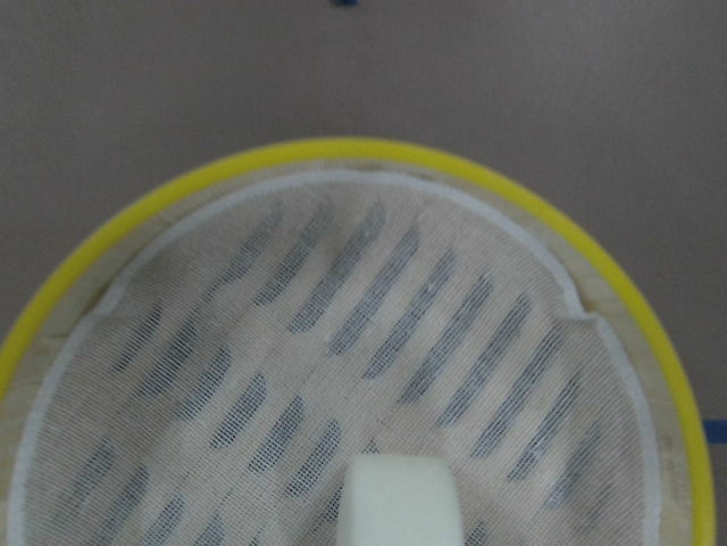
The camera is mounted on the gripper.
Query: What is the distance between the camera and the spot at (10, 498)? Tell me briefly.
Result: The spot at (10, 498) sits about 0.164 meters away.
Query: Camera distance of the spot at (55, 446)? Tell me briefly.
Result: I'd estimate 0.172 meters.
Query: How much distance lies between the spot at (486, 120) and the spot at (368, 120), point to point? Tell me briefly.
Result: I'd say 0.050 meters.
Query: The spot at (604, 482) or the spot at (687, 89): which one is farther away from the camera? Tell me briefly.
Result: It's the spot at (687, 89).
Query: Taking depth into account, what's the distance between the spot at (641, 42) and the spot at (55, 446)? Tell me briefly.
Result: Roughly 0.278 meters in a straight line.
Query: Find the depth of the spot at (368, 120). Tell me briefly.
Result: The depth is 0.223 meters.
Query: Please report the distance between the lens and the spot at (641, 42). Tell me briefly.
Result: 0.229 meters, roughly.
